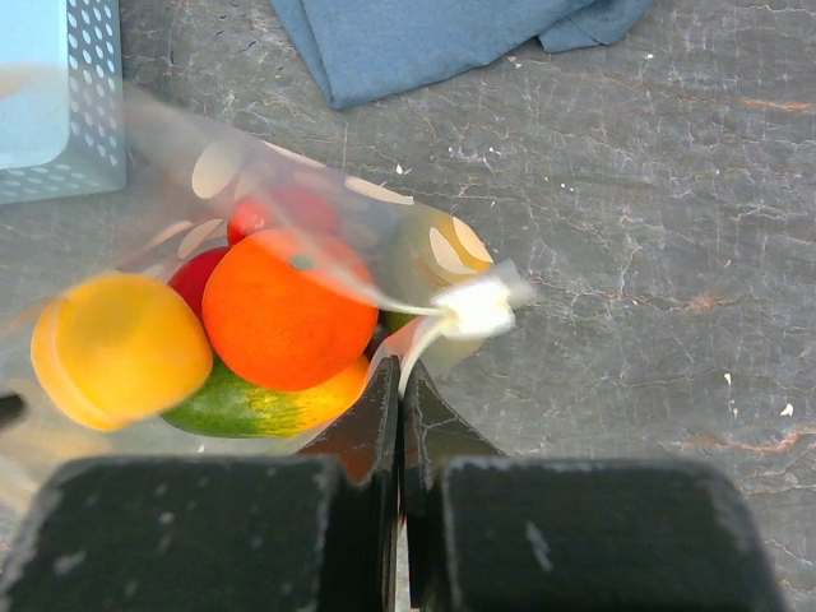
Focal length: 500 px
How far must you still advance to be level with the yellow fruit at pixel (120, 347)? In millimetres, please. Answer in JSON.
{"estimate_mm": 27}
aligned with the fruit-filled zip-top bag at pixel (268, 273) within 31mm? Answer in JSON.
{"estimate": false}
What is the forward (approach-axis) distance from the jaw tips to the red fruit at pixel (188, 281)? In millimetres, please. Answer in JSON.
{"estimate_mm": 74}
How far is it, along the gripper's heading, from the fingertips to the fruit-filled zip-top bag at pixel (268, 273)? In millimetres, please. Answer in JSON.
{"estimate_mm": 60}
